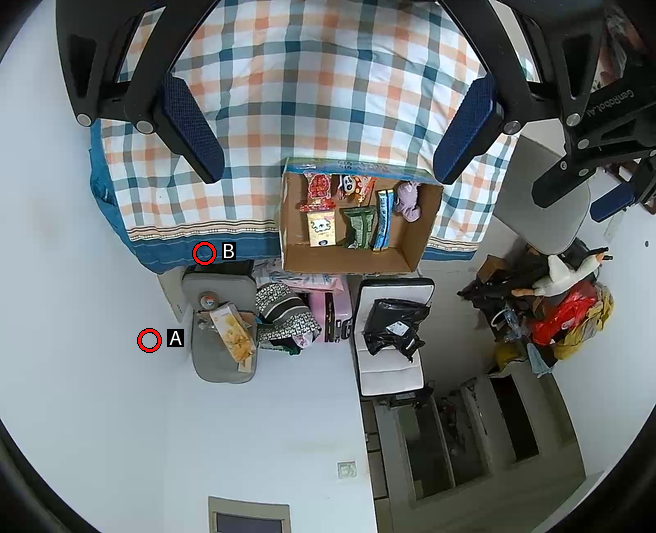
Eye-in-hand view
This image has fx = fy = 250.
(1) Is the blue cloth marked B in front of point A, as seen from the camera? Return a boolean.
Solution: True
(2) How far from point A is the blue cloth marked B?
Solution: 56.7 cm
